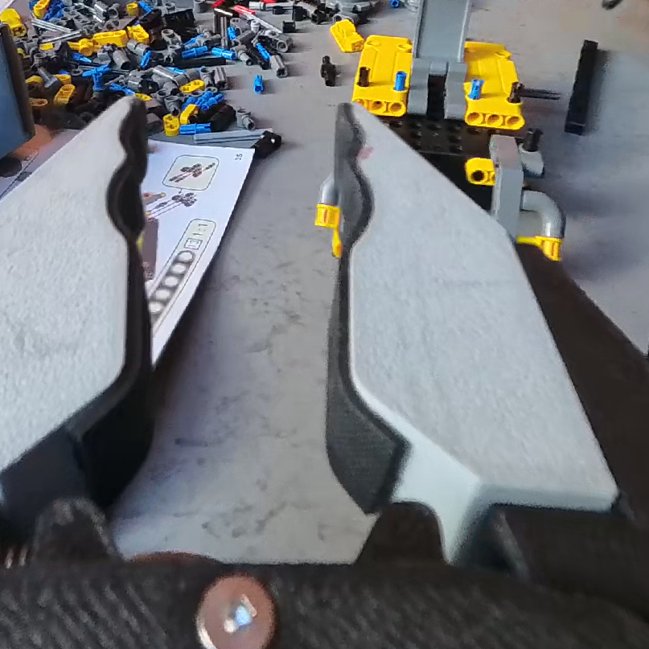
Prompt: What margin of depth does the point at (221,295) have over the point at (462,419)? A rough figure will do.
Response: 16 centimetres

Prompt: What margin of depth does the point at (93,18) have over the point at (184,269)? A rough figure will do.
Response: 12 centimetres

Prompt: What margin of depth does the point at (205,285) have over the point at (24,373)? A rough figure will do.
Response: 17 centimetres

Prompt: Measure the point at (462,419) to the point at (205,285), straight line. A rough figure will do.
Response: 18 centimetres

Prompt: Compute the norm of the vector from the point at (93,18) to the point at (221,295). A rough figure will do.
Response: 25 centimetres

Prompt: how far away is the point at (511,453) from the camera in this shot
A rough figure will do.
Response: 7 centimetres

